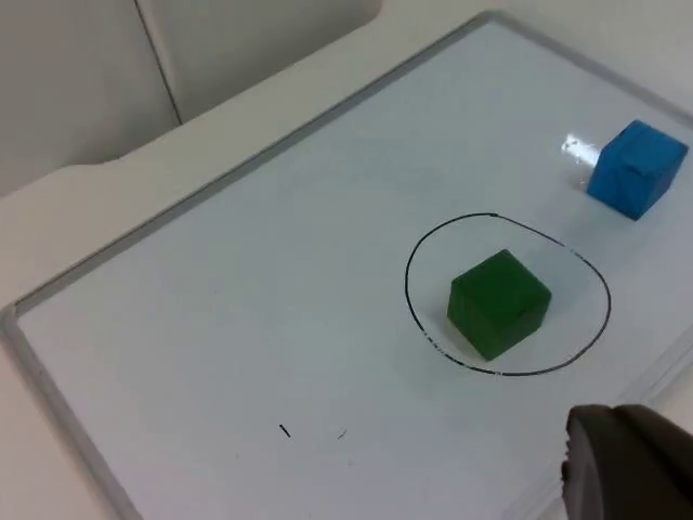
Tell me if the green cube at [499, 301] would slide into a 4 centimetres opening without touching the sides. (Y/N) N
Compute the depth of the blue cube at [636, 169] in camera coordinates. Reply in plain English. Depth: 52.2 centimetres.
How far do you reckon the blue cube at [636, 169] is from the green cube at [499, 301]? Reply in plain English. Approximately 17.0 centimetres.
